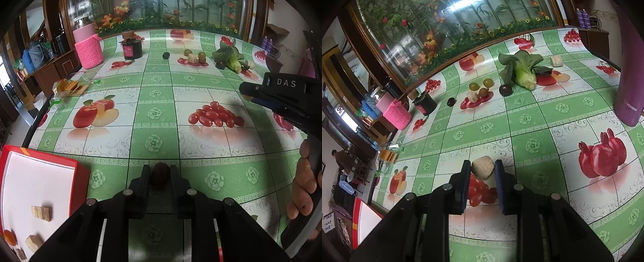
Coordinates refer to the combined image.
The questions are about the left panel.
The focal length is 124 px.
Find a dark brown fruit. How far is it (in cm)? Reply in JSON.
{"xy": [160, 177], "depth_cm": 11.7}
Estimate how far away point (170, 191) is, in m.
0.116
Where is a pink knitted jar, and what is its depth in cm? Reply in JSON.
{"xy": [88, 50], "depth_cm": 24.8}
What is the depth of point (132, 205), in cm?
7.0
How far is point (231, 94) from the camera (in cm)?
20.6
